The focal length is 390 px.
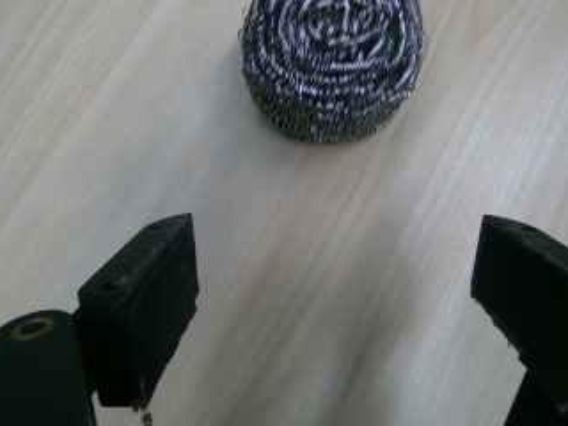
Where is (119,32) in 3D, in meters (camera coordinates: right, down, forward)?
(-0.065, -0.071, 0.154)

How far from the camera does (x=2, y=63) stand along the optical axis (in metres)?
0.153

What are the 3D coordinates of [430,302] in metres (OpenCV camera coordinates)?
(0.053, 0.032, 0.136)

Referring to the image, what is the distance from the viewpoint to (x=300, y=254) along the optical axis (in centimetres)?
13.9

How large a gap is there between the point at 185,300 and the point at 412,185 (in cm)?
9.4

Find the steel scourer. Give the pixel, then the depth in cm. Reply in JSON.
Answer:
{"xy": [334, 68], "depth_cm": 10.8}

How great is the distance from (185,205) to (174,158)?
0.71 inches

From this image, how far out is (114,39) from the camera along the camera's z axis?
0.503 feet

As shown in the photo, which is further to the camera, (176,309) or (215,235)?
(215,235)

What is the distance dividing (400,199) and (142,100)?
4.13 inches

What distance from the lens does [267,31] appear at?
0.112 m

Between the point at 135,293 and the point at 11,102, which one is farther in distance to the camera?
the point at 11,102

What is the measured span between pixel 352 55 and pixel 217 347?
10.4 centimetres

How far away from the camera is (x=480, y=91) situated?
0.148 m

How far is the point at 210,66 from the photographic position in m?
0.151

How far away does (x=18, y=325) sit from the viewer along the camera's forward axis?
0.213ft

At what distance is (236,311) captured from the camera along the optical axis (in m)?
0.137
